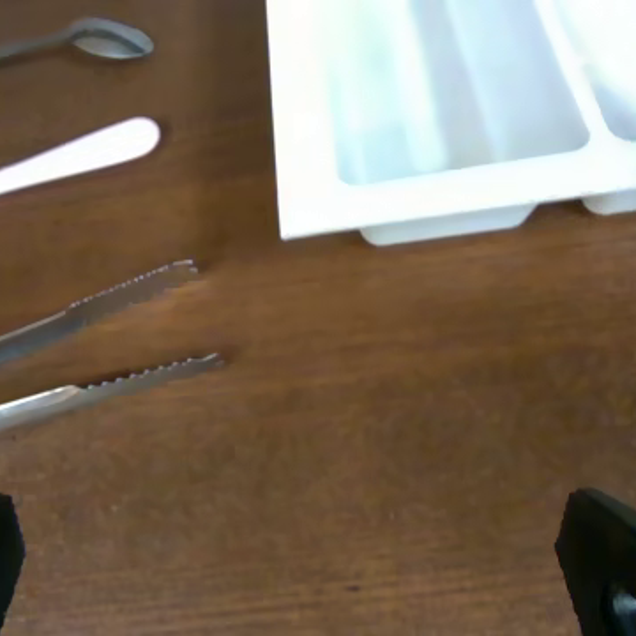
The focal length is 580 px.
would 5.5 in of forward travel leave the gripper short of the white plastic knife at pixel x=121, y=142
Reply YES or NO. YES.
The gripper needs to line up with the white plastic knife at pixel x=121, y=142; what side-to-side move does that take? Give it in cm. Best guess: 7.7 cm left.
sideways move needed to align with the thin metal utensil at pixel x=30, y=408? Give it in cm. Around 9.3 cm left.
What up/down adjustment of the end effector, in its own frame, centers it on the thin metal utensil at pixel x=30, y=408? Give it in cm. The up/down move of the end effector in its own frame that lines it up with the thin metal utensil at pixel x=30, y=408 is 4.6 cm down.
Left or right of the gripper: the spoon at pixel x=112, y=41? Easy: left.
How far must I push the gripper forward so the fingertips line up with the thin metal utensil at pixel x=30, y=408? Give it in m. The thin metal utensil at pixel x=30, y=408 is 0.097 m ahead.
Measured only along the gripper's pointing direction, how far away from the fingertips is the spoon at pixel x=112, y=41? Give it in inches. Approximately 9.8 in.
